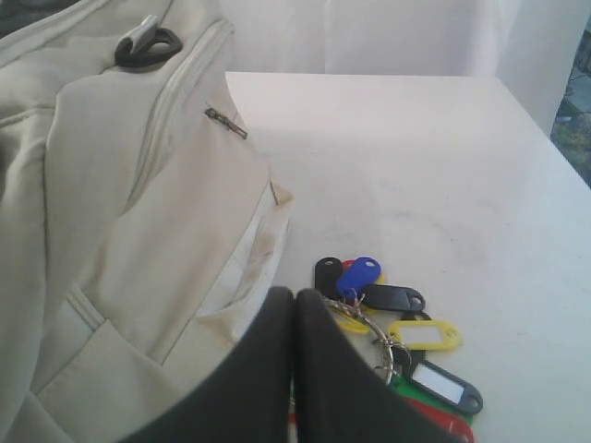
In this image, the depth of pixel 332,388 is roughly 73 mm.
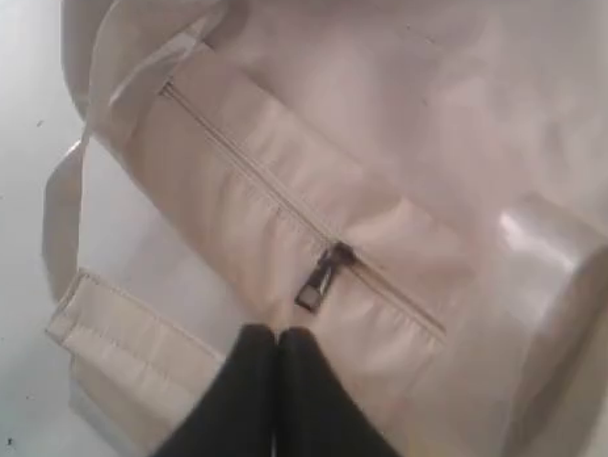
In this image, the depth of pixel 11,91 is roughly 468 mm.
